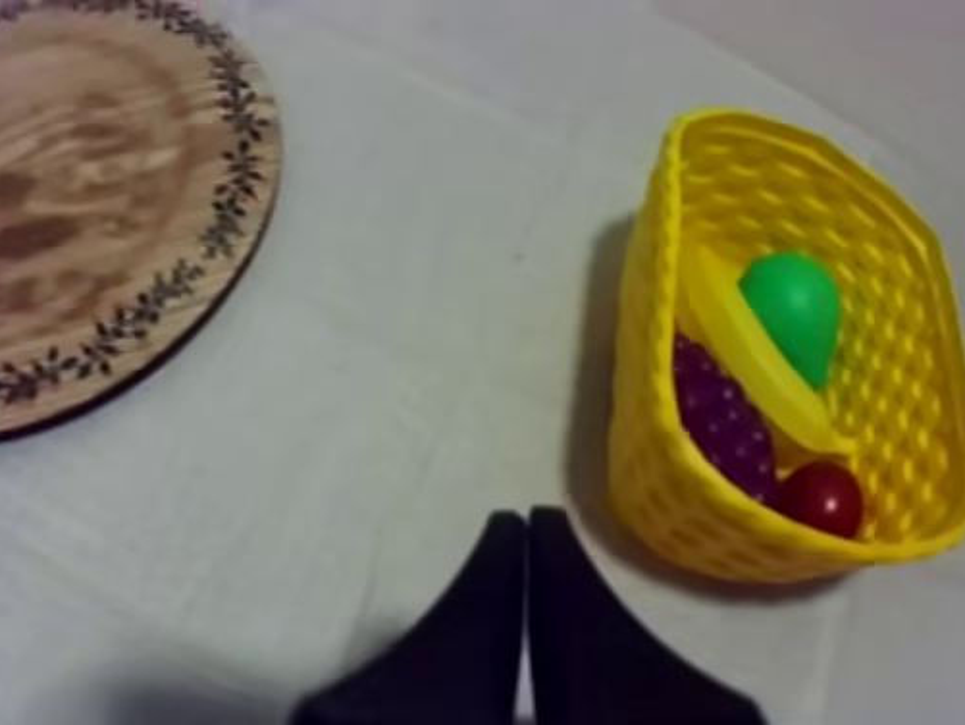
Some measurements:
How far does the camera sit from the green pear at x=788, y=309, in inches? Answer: approximately 14.4 inches
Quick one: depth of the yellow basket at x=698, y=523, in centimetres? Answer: approximately 27.3 centimetres
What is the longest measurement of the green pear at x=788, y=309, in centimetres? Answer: approximately 6.6 centimetres
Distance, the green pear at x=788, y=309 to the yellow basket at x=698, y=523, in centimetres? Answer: approximately 14.3 centimetres
